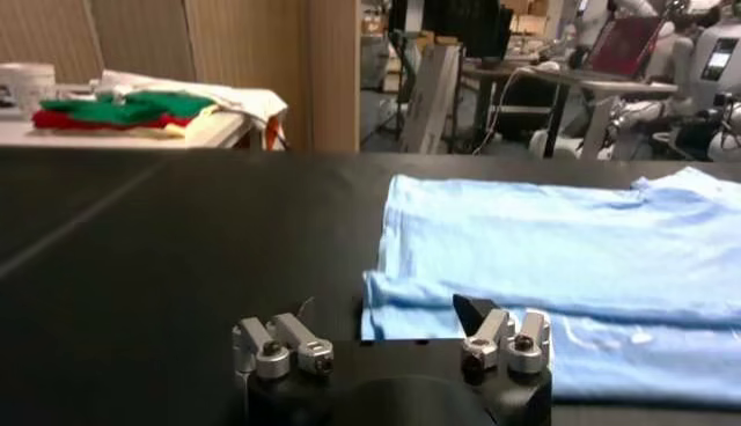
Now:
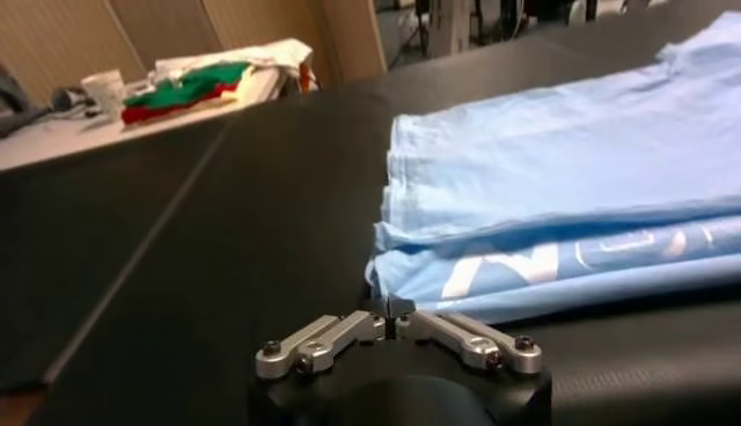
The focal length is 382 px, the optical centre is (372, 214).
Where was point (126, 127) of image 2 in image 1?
[35, 132]
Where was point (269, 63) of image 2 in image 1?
[235, 107]
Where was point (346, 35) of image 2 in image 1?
[327, 102]
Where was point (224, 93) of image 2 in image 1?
[169, 125]
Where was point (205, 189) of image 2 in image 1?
[85, 242]
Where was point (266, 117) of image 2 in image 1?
[207, 167]
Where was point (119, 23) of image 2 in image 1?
[94, 24]
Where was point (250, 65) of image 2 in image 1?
[214, 104]
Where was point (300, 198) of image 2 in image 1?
[205, 293]
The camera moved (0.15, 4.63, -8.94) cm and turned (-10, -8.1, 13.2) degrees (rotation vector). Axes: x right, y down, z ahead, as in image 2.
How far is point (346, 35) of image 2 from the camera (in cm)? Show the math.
In image 1: (327, 102)
Lens distortion: small
Without the rotation = (327, 102) rotated by (10, 8.1, -13.2) degrees = (346, 35)
Parallax in x = 346 − 346 = 0 px, too small to triangulate
Depth ≈ 171.0 cm
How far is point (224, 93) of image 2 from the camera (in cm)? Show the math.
In image 1: (169, 125)
Lens distortion: small
Without the rotation = (169, 125) rotated by (10, 8.1, -13.2) degrees = (204, 103)
Parallax in x = 204 − 224 = -20 px
Pixels from centre = 204 − 372 = -168 px
Depth = (focal length × move right − pixels from centre × move ahead) ÷ parallax = (382 × 0.15 − (-168) × (-8.94)) ÷ (-20) = (57.3 − 1501.92) ÷ (-20) = -1444.62 ÷ (-20) = 72.2 cm
